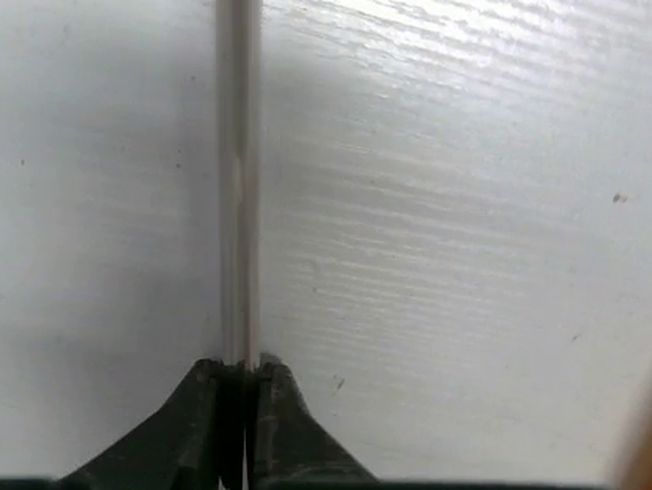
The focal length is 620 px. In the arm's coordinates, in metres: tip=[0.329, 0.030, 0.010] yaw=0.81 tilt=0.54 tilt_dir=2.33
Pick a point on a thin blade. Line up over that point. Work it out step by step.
Thin blade: at (235, 161)
Where the gripper would land: (244, 378)
Offset right in the image ≈ -0.001 m
Offset up in the image ≈ 0.052 m
Image right, in the arm's axes = (cos(yaw), sin(yaw)) = (cos(0.81), sin(0.81)) = (0.689, 0.724)
Image up, in the arm's axes = (-sin(yaw), cos(yaw)) = (-0.724, 0.689)
Move = offset right · image right + offset up · image up = -0.001 · (0.689, 0.724) + 0.052 · (-0.724, 0.689) = (-0.038, 0.035) m
New position = tip + move = (0.329, 0.030) + (-0.038, 0.035) = (0.291, 0.065) m
Length of the move = √((-0.038)² + 0.035²) = 0.052 m
Lined up already (within 0.02 m)? 0.052 ≥ 0.02, so no
